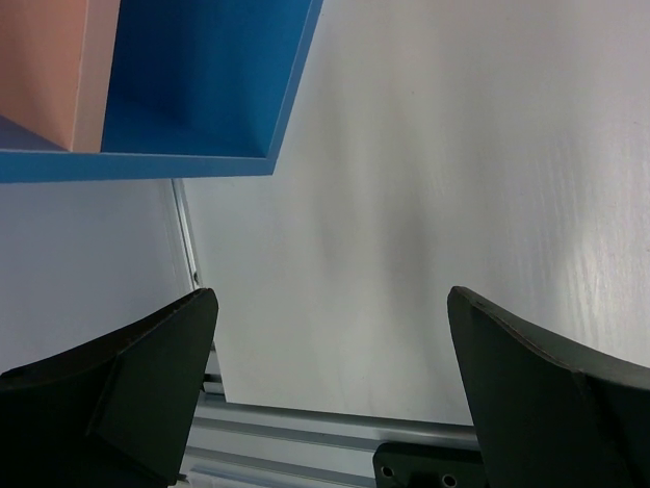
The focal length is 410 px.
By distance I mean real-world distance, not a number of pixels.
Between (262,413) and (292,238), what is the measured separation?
0.475 feet

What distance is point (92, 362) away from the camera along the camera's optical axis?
8.1cm

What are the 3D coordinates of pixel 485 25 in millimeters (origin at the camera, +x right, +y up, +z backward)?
(82, 112, -206)

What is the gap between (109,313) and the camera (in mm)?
334

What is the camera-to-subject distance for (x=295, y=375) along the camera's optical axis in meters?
0.30

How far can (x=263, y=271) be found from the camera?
294 millimetres

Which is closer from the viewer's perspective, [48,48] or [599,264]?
[48,48]

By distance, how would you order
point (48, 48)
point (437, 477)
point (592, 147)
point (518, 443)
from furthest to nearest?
point (437, 477)
point (592, 147)
point (48, 48)
point (518, 443)

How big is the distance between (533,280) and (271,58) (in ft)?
0.65

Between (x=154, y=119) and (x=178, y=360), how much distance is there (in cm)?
20.5

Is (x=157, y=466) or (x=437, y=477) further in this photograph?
(x=437, y=477)

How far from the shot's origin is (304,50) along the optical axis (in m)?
0.25

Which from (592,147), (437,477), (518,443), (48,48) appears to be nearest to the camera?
(518,443)

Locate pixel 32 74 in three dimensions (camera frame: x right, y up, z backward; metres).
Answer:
(-0.108, 0.063, -0.150)

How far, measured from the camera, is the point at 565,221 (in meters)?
0.20

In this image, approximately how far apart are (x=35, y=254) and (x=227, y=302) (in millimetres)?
139

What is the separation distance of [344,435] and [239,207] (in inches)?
7.04

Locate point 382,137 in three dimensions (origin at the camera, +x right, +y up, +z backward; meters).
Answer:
(0.034, 0.063, -0.239)

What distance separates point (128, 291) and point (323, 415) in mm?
196

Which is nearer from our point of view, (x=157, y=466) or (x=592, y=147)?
(x=157, y=466)

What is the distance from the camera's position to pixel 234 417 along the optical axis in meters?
0.33

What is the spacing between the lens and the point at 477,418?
11.9 cm

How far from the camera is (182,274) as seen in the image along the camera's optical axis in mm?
355
